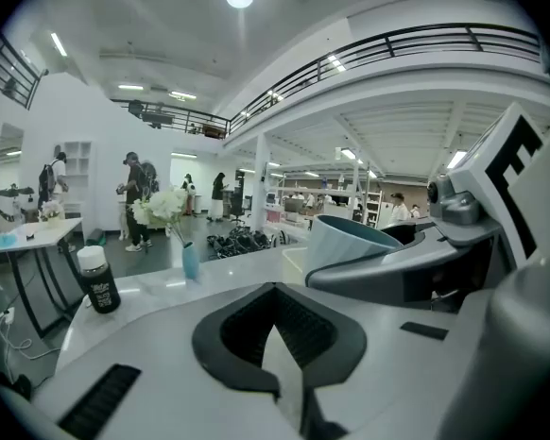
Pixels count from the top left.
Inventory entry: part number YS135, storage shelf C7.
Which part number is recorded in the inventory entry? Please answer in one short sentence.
The recorded part number is YS135.
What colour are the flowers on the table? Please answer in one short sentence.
The flowers are white.
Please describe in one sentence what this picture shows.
The picture is a wide-angle view of a bright, two-level indoor workspace with several people in the background, and a light-coloured table in the foreground holding a dark bottle, flowers in a light blue vase and a blue-grey container beside grey and black equipment.
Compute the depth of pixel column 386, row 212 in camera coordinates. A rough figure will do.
4.5 m.
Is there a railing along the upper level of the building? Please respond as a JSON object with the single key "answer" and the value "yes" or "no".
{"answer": "yes"}
